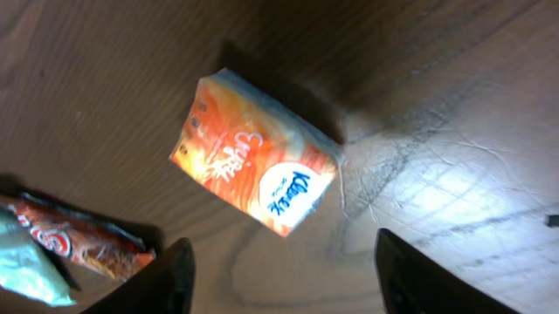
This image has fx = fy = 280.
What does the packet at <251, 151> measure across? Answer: ~6.9 cm
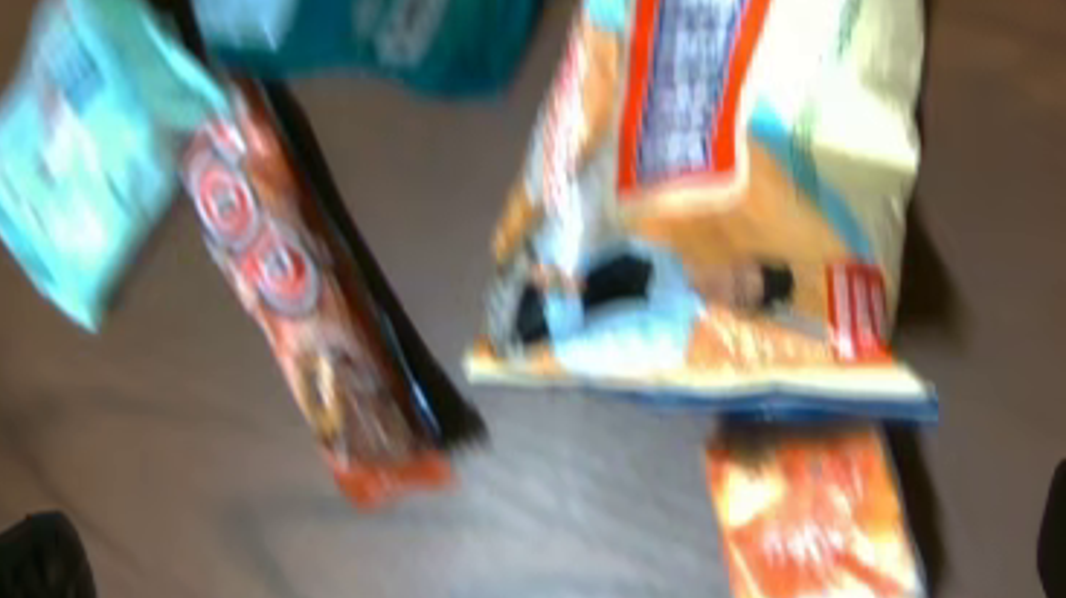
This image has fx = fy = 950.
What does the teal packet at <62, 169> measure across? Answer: ~7.0 cm
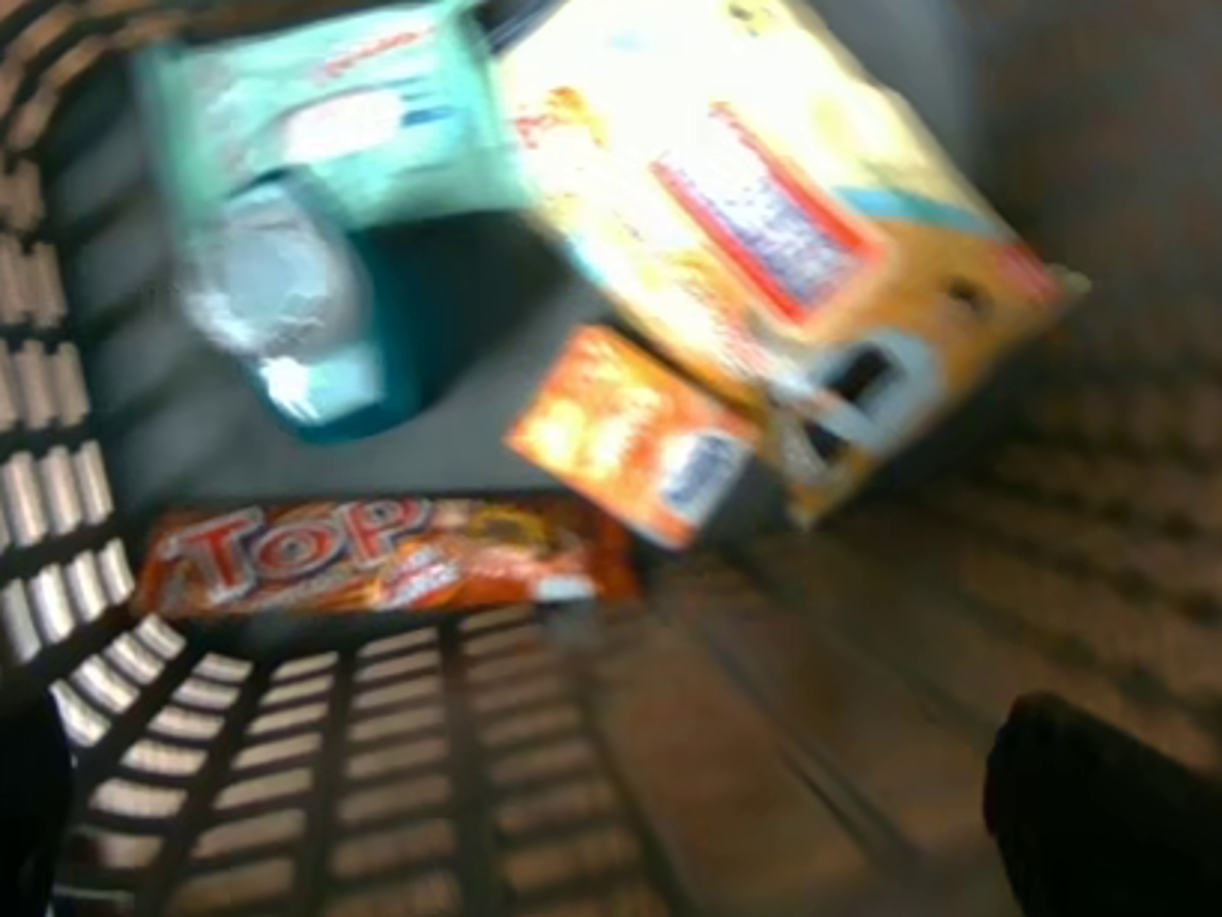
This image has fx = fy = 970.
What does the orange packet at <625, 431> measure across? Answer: ~5.3 cm
